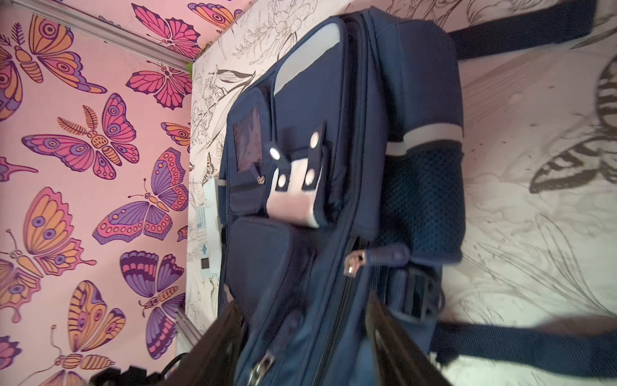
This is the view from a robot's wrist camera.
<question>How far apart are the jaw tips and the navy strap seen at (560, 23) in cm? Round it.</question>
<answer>25 centimetres</answer>
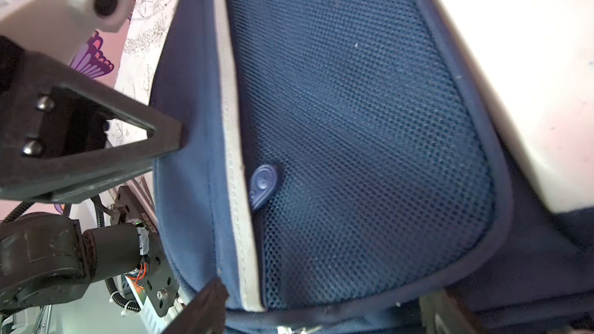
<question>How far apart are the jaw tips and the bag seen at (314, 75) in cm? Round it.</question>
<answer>8 centimetres</answer>
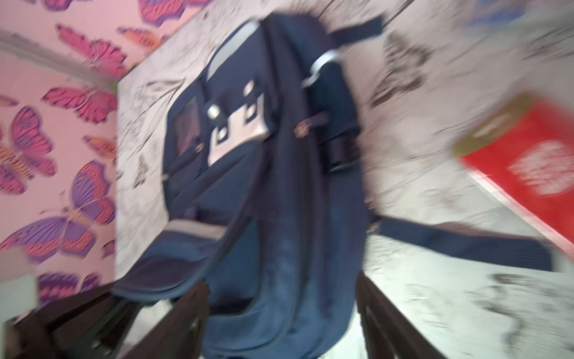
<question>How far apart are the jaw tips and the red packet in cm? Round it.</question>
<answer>25 centimetres</answer>
